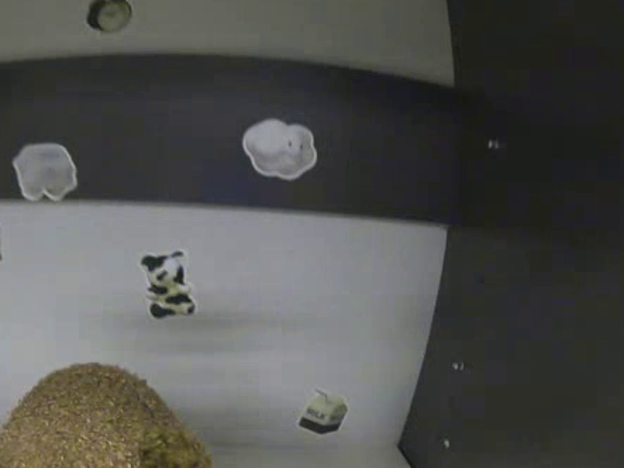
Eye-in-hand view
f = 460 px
distance camera to point (164, 86) - 27.7 centimetres.
point (348, 284) distance from lens - 32.0 centimetres.
d(point (502, 389), point (113, 251)) - 26.9 centimetres.
nearest pick (point (502, 389), point (478, 316)) - Point (502, 389).
point-to-point distance point (555, 174)–point (478, 316) - 11.8 centimetres.
point (113, 251) distance from lens - 28.1 centimetres.
point (121, 347) depth (from camera) - 28.9 centimetres.
